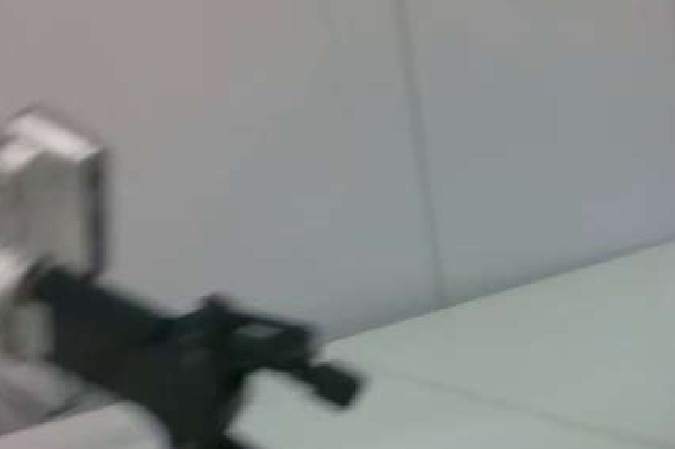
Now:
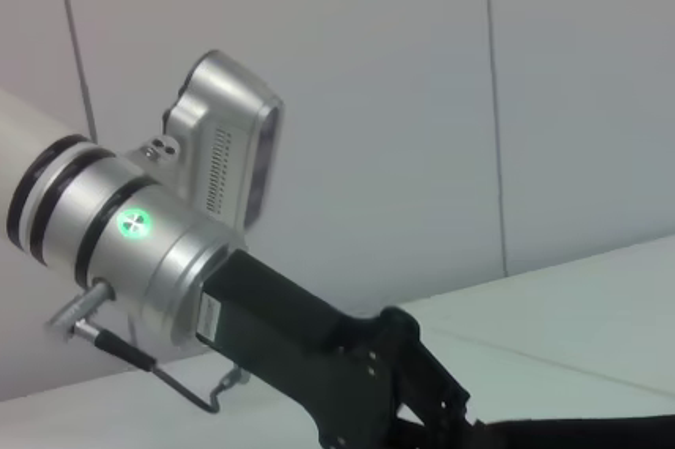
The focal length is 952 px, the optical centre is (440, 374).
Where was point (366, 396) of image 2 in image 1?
moved
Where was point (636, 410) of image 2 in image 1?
[555, 447]
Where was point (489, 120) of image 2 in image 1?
[415, 152]
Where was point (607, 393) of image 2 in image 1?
[529, 429]
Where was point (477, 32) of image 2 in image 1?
[398, 65]
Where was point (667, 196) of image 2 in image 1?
[596, 221]
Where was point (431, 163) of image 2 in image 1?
[357, 196]
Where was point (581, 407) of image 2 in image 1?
[501, 445]
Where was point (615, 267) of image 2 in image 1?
[546, 294]
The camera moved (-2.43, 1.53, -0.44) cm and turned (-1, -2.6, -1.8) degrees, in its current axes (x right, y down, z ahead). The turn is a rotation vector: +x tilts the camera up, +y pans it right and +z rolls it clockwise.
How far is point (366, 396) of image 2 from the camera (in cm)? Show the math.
Same point in image 1: it moved, so can't triangulate
Depth ~ 40.0 cm
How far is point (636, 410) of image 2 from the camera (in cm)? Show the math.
Same point in image 1: (555, 447)
Lens distortion: small
Without the rotation = (555, 447) rotated by (1, 2.6, 1.8) degrees = (597, 435)
Shift in x = 597 - 636 = -39 px
Pixels from centre = 597 - 440 = 157 px
Depth = (focal length * move right - pixels from centre * move ahead) / shift = (952 * (-2.43) - 157 * (-0.44)) / (-39) = (-2313.36 - (-69.08)) / (-39) = -2244.28 / (-39) = 57.5 cm
